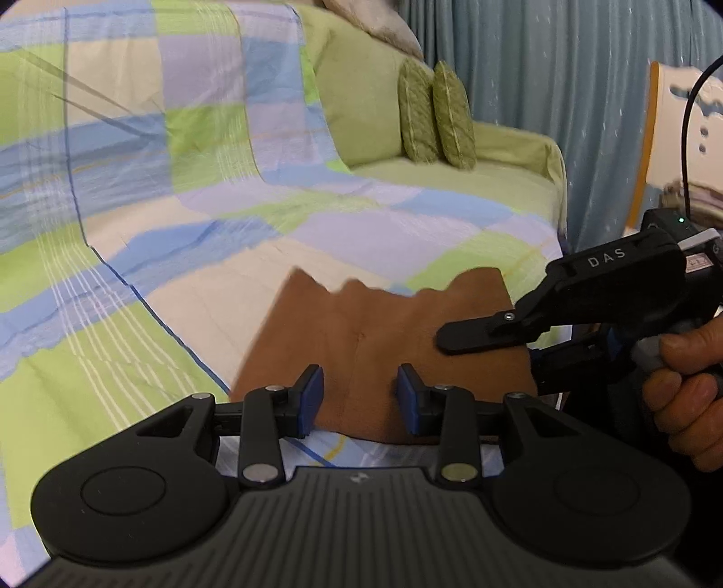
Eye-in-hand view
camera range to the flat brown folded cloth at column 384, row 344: 17.1 cm
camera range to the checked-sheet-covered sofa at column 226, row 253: 31.4 cm
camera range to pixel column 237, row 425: 9.1 cm
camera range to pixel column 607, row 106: 100.4 cm
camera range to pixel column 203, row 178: 51.6 cm
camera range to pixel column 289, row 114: 61.5 cm
